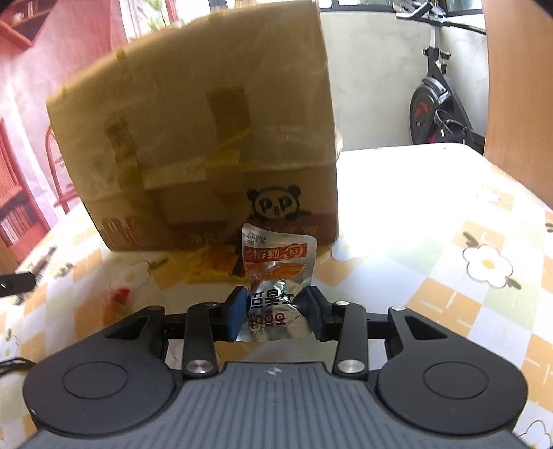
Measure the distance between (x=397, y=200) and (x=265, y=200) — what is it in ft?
0.55

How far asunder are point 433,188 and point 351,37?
143.3 cm

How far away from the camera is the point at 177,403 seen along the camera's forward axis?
42 mm

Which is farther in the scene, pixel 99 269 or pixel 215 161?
pixel 99 269

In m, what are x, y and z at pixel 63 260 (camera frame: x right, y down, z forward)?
(-0.345, 0.051, 0.317)

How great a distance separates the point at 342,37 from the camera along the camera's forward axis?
3.912ft

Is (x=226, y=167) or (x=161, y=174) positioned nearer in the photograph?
(x=226, y=167)

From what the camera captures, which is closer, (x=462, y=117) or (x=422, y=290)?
(x=422, y=290)

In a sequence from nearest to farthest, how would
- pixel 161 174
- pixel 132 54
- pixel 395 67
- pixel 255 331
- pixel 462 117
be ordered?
1. pixel 255 331
2. pixel 132 54
3. pixel 161 174
4. pixel 462 117
5. pixel 395 67

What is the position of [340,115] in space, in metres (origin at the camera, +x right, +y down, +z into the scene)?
(0.424, -0.731, 1.511)

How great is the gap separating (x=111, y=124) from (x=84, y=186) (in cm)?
10.1

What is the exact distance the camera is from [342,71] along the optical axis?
132.9cm

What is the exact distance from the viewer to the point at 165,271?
0.848ft

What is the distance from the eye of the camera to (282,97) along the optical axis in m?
0.17

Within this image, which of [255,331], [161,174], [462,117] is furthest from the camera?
[462,117]

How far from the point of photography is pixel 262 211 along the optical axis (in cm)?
23.3

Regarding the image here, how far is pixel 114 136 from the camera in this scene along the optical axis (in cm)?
19.9

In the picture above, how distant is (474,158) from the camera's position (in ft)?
1.13

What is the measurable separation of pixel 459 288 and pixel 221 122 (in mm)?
235

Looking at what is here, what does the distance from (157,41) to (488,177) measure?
449 millimetres

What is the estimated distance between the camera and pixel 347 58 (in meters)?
1.27

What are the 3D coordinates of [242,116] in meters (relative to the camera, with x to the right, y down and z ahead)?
(-0.024, -0.084, 0.180)

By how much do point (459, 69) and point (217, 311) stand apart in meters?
1.46
